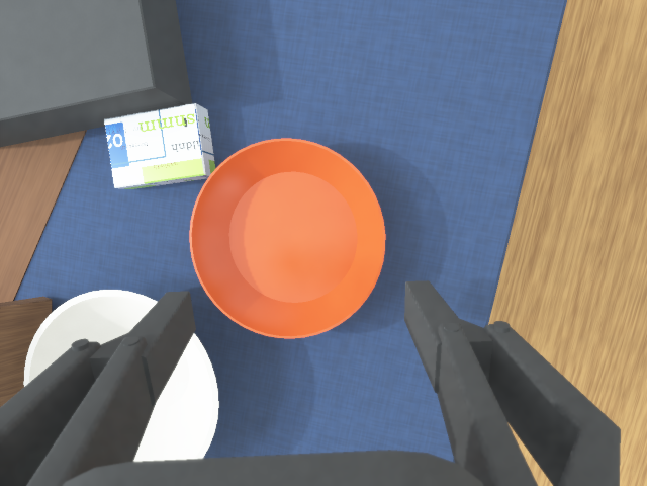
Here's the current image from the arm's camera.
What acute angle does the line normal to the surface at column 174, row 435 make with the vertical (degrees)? 46
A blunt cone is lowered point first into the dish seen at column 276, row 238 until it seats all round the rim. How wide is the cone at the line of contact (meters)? 0.107
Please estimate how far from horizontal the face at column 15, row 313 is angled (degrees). 69
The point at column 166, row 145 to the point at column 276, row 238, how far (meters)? 0.083
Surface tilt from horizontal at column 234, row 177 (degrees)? 52
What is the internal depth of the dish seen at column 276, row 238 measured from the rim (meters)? 0.019
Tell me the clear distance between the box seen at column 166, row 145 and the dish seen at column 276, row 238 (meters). 0.009
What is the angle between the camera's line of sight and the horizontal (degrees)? 81
